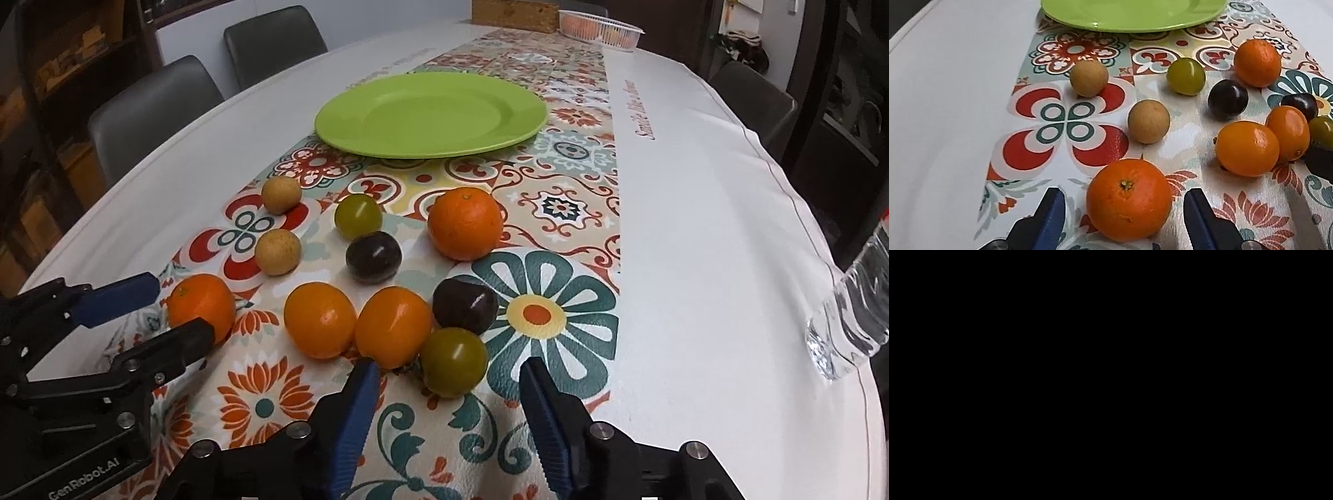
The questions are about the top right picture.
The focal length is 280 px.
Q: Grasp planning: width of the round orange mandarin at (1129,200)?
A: About 4.0 cm, judging by the image.
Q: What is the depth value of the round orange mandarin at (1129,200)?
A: That's 11.7 cm.
